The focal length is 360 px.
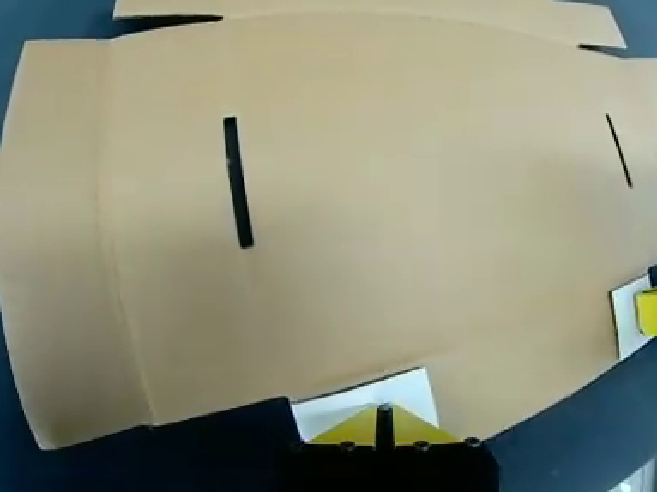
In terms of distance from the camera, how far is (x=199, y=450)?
94 millimetres

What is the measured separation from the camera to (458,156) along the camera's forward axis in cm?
12.6

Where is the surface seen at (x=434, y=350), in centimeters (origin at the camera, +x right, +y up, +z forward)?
(3.4, -3.4, 10.9)

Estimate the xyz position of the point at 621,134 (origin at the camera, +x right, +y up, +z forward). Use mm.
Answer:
(163, 70, 150)

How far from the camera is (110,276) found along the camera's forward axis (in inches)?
3.86

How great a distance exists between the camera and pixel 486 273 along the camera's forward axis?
0.12 meters

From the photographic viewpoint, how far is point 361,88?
126mm

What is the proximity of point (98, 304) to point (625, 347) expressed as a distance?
0.21 metres

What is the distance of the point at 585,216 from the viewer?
13.1 centimetres

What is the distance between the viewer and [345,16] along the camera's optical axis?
13.3 centimetres

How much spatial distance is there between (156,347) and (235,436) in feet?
0.12

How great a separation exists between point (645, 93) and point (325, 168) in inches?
9.63

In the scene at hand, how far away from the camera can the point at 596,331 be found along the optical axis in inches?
4.74

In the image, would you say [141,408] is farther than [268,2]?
No

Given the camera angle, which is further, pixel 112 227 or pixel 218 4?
pixel 218 4

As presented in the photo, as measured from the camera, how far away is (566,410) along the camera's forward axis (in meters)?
0.11

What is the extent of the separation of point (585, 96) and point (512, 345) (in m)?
0.15

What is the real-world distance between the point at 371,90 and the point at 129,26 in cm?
11.1

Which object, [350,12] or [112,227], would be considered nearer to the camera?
[112,227]

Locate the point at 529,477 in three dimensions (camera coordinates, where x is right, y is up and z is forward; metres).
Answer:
(0.077, -0.092, 0.106)
